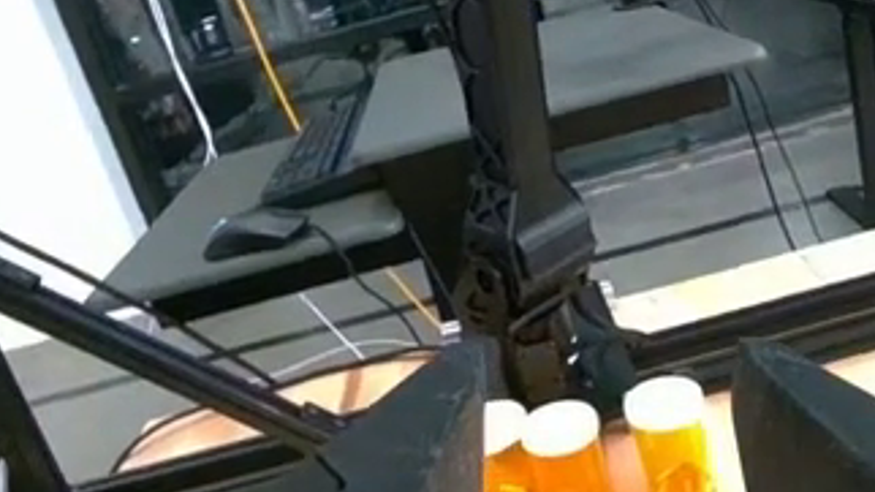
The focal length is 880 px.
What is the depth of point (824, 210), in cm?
292.6
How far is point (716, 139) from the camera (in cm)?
357.7
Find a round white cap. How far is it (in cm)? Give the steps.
Position in the image: (664, 400)
Edges: (623, 403), (702, 403)
Size in the image = 702 - 623 = 79 px
Actual size ≈ 4.5 cm
Distance = focal length × actual size / size in the image = 880 × 4.5 / 79 = 50.1 cm
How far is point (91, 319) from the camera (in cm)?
56.0
